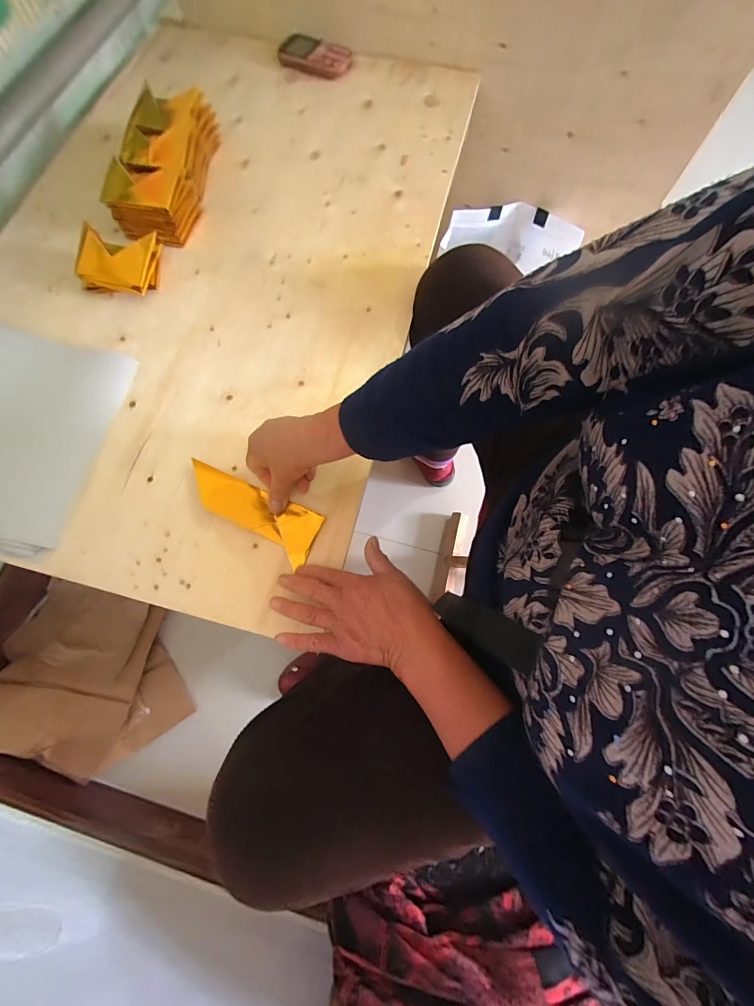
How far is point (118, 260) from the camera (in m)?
0.49
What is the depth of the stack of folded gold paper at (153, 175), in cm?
54.5
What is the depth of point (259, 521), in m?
0.41
